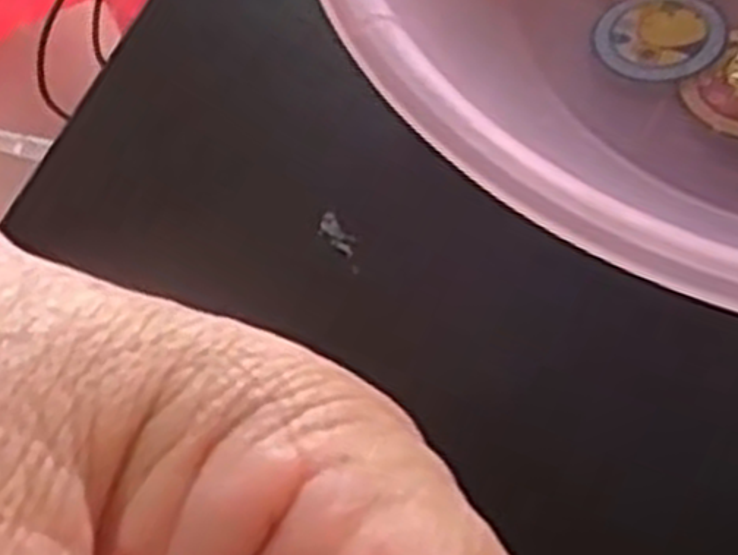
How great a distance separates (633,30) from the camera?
21.2 centimetres

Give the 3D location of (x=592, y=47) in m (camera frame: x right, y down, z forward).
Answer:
(0.041, -0.042, 0.212)

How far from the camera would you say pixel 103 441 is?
0.100 meters

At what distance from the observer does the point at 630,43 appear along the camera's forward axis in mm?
211

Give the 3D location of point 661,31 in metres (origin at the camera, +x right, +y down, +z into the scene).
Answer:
(0.054, -0.045, 0.212)

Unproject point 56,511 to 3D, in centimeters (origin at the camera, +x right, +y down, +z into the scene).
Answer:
(-2.5, 1.9, 9.6)

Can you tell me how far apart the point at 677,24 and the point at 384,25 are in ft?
0.220

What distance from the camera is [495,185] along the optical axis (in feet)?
0.517

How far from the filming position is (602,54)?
0.694 feet

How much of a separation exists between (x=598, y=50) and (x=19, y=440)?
145 millimetres

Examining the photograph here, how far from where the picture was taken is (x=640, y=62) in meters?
0.209

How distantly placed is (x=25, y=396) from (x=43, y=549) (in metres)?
0.014

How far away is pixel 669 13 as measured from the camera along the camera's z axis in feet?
0.702

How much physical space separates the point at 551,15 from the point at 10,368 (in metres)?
0.143

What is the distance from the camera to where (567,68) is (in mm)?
211

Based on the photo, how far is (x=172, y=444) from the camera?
10.0 centimetres
